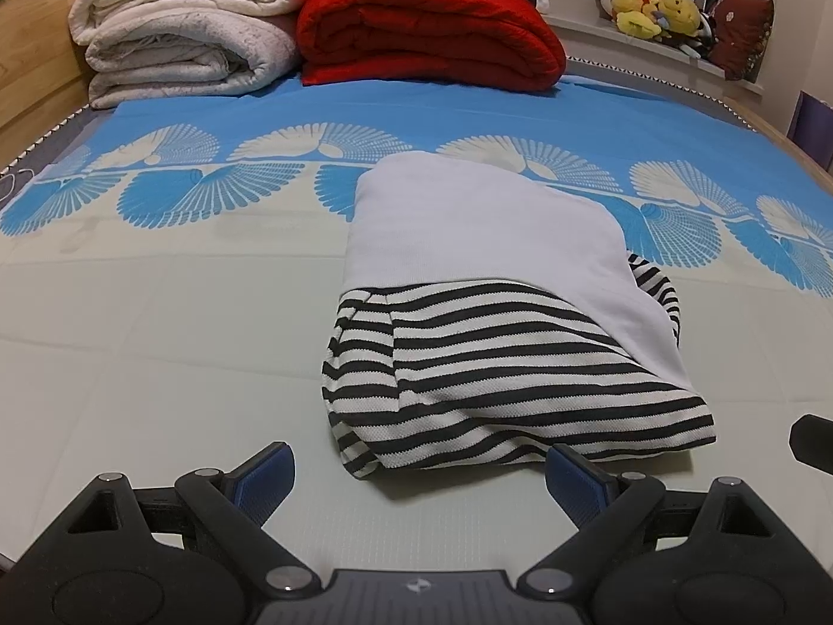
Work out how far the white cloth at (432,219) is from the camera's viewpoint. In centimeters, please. 31.8cm
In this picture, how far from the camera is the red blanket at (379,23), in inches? 27.5in
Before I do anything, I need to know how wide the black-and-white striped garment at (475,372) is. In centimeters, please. 11.5cm
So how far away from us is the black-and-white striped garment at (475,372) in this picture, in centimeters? 24.7cm
